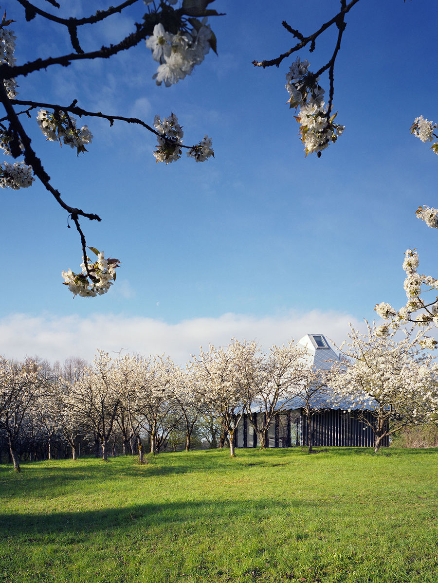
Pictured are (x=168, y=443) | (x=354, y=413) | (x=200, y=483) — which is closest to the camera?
(x=200, y=483)

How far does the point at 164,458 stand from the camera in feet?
62.1

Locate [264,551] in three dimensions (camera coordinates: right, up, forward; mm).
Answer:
(661, -3779, 5234)

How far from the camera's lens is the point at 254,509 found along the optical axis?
7.57m

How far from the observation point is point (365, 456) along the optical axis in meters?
17.0

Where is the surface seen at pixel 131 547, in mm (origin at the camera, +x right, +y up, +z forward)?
(-1387, -4067, 5719)

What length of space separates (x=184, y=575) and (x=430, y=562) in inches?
130

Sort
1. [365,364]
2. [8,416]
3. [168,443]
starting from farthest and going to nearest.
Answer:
[168,443], [365,364], [8,416]

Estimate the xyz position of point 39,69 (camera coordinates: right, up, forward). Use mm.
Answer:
(-719, 889, 1441)

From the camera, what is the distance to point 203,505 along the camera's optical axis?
8.15 meters

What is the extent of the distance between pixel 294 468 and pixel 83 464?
10.3m

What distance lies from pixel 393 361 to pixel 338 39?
63.2 feet

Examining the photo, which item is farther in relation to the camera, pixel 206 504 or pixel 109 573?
pixel 206 504

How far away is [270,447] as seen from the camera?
2452 centimetres

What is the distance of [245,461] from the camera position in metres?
16.7

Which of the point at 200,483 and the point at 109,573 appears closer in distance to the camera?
the point at 109,573

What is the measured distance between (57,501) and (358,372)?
15.1 m

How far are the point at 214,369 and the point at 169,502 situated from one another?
12.3 metres

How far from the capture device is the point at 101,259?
2.60 meters

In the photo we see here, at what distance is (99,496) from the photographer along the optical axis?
32.1 feet

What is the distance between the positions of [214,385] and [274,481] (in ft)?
28.6

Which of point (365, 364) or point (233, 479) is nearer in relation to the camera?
point (233, 479)

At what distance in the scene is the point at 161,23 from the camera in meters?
1.33
